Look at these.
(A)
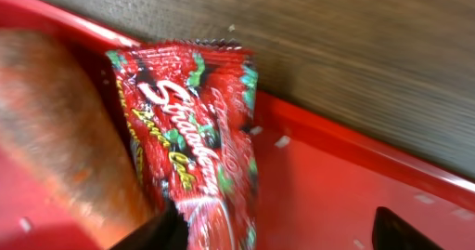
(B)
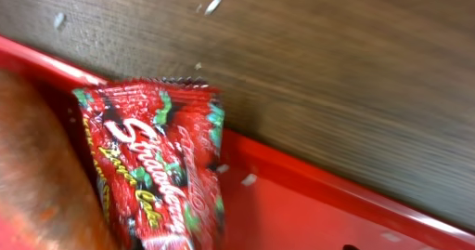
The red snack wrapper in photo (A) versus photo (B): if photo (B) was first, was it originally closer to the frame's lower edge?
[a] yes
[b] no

a

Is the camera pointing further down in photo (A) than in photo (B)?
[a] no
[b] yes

b

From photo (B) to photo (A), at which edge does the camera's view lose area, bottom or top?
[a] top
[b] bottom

a

